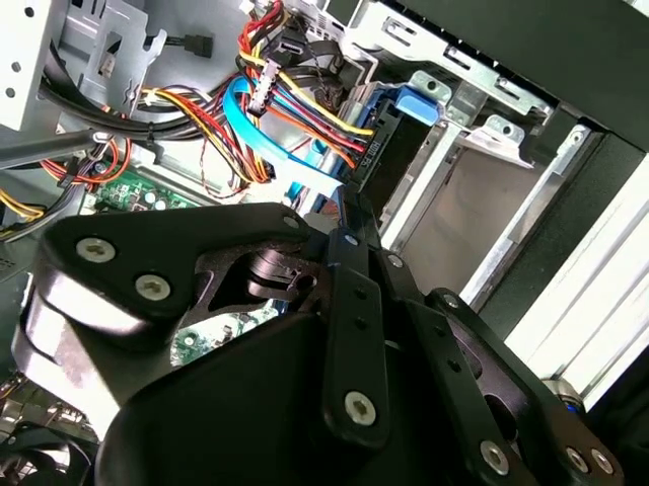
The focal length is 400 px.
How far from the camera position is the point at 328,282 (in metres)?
0.099

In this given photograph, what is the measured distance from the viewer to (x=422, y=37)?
0.141 metres

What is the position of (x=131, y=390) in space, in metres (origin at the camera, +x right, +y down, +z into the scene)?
(-0.031, 0.024, 0.065)

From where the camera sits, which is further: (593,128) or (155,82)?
(155,82)

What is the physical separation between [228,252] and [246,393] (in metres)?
0.036

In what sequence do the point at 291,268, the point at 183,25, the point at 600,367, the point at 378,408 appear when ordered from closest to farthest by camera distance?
the point at 378,408 → the point at 291,268 → the point at 183,25 → the point at 600,367

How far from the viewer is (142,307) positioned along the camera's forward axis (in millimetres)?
66

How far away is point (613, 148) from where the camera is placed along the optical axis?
0.494 ft

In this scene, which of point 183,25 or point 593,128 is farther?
point 183,25

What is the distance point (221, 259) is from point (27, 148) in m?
0.196

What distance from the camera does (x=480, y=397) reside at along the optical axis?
0.079 metres

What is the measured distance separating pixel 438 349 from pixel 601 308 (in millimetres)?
370

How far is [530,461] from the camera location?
8.4 centimetres

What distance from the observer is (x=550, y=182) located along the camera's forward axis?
0.529 ft

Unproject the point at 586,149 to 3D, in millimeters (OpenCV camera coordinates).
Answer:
(102, -36, 154)

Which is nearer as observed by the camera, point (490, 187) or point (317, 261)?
point (317, 261)

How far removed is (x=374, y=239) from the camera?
14.0cm

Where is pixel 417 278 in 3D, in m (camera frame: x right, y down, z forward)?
(0.067, 0.027, 0.288)

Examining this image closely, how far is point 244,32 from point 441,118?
8.9cm

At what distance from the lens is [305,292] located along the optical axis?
0.120 meters

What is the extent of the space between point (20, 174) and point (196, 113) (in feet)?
0.610

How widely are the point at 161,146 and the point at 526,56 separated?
0.859 feet

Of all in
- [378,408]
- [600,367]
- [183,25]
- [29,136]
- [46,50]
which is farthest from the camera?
[600,367]
